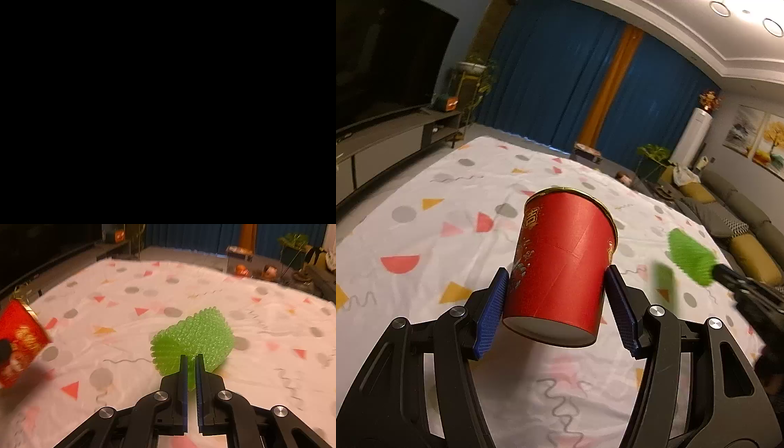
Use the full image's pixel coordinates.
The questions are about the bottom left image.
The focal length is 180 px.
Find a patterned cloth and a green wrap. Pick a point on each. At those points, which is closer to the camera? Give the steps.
Patterned cloth: at (279, 331), depth ≈ 29.7 cm
Green wrap: at (192, 341), depth ≈ 15.5 cm
Depths: 15.5 < 29.7
Answer: green wrap
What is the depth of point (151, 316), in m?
0.300
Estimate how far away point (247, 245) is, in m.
2.753
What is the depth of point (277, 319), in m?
0.328
